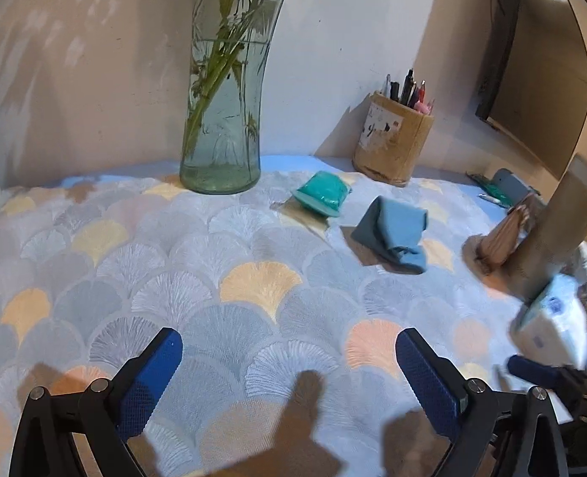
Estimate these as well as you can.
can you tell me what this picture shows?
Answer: a table with a scallop-patterned cover holds a glass vase, a pen holder and a few small objects, with black gripper fingers in the foreground.
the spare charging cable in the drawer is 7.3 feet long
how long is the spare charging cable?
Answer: the spare charging cable is 7.3 feet long.
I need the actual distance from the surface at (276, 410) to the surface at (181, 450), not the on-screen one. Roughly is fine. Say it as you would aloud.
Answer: Two inches.
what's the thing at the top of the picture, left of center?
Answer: a glass vase with green stems
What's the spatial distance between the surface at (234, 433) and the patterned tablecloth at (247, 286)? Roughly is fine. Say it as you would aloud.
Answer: Four inches.
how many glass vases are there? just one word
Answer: one
